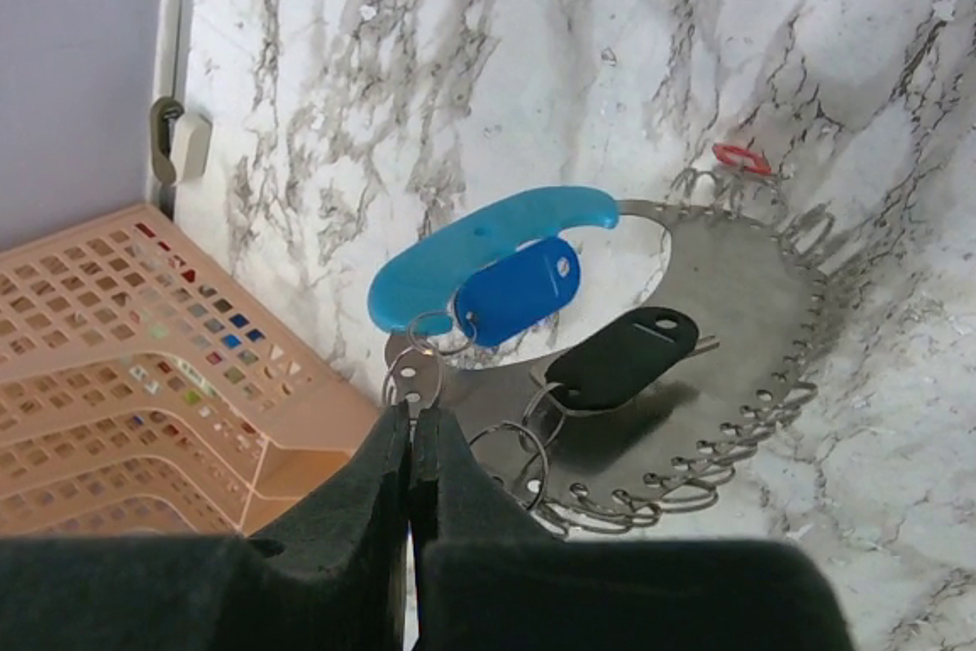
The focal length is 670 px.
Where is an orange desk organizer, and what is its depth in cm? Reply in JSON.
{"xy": [100, 387], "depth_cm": 56.9}
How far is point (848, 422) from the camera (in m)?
0.340
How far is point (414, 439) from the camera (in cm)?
12.1
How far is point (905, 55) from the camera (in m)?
0.260
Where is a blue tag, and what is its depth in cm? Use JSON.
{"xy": [531, 283], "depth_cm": 20.6}
